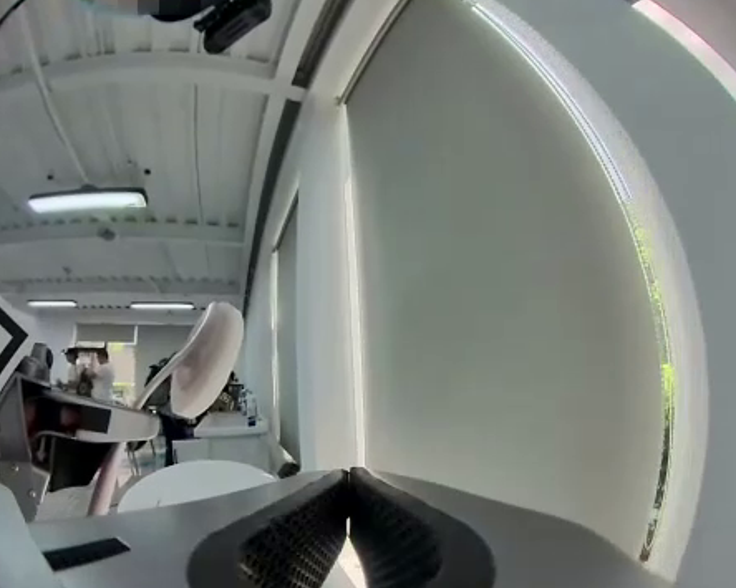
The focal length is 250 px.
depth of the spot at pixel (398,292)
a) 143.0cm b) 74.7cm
b)
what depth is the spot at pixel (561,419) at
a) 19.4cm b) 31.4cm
b)
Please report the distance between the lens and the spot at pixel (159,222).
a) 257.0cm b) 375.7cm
a)
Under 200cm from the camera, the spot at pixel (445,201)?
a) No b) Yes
b)
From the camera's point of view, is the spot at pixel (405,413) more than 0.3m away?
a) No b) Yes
b)
